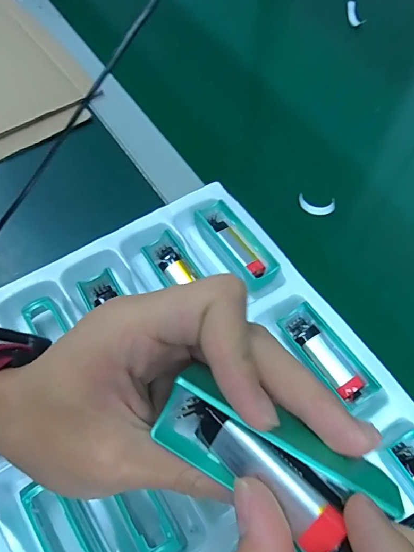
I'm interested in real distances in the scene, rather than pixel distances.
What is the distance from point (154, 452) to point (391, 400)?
19.5 centimetres

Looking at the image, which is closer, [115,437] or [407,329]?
[115,437]

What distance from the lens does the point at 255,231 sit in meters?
0.344

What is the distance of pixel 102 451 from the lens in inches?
5.32

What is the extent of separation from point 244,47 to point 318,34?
0.157 m

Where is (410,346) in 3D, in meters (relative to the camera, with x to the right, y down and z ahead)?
(0.529, 0.187, 1.073)

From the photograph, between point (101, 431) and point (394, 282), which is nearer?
point (101, 431)

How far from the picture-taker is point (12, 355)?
0.602 ft

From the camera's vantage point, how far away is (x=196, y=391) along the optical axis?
13.0 centimetres

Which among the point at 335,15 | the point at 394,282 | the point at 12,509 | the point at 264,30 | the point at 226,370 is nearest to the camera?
the point at 226,370

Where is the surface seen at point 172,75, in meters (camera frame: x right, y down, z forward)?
(-0.075, -0.433, 0.997)

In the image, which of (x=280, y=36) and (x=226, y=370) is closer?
(x=226, y=370)

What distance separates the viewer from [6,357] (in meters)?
0.183

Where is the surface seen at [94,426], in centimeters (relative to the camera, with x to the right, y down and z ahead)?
(-3.8, 5.1, 13.7)

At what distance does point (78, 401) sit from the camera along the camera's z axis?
0.137m

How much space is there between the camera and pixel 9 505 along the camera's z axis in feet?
0.809

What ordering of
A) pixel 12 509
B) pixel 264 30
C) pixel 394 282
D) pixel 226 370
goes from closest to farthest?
pixel 226 370, pixel 12 509, pixel 264 30, pixel 394 282

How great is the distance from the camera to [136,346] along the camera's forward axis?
13.2 centimetres

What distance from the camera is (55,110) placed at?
1.444ft

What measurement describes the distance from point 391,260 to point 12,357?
3.295 feet

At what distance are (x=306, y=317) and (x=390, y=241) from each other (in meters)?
0.800

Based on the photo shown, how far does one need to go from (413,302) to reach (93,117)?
2.963ft

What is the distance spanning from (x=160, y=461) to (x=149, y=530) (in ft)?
0.476
